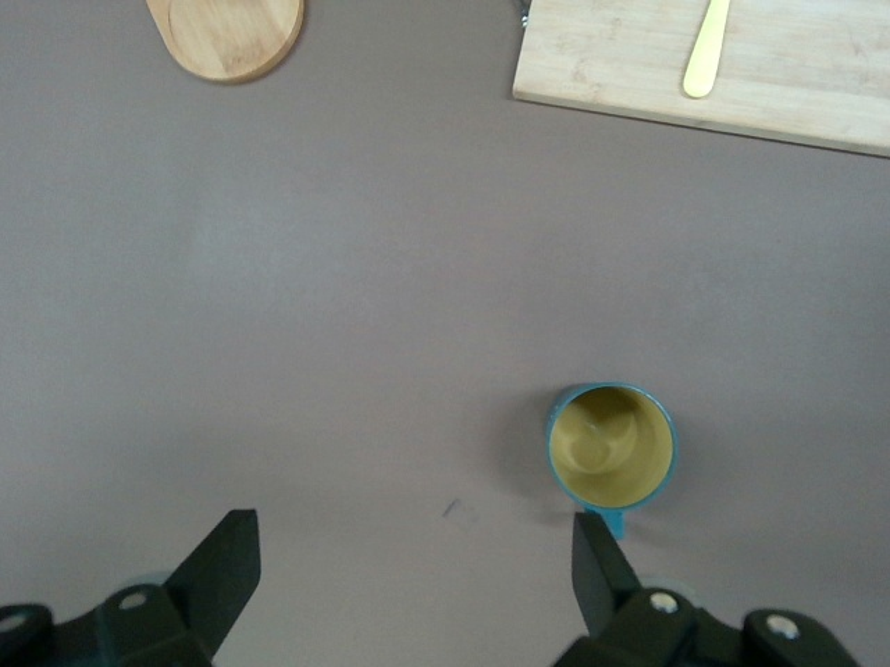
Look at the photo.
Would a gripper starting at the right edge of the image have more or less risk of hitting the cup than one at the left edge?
more
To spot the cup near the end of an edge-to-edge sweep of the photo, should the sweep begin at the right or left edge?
left
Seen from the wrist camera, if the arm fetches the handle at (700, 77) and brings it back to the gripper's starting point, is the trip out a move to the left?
no
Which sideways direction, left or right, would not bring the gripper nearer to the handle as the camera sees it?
left
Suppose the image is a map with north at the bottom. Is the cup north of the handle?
yes
